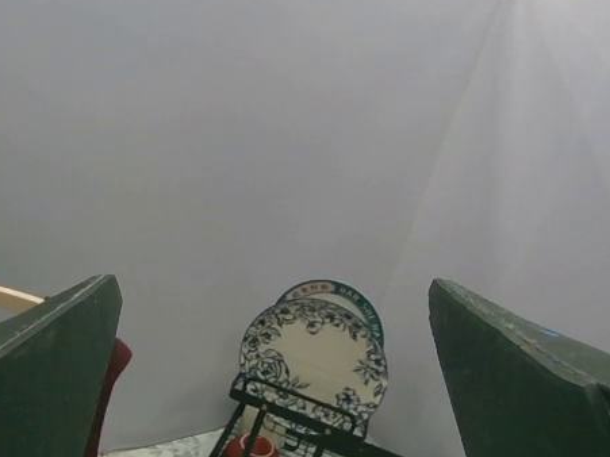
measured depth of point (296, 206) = 928 millimeters.
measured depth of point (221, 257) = 885 millimeters.
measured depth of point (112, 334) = 145 millimeters.
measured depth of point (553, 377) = 85 millimeters.
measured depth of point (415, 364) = 1098 millimeters.
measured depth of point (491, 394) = 109 millimeters.
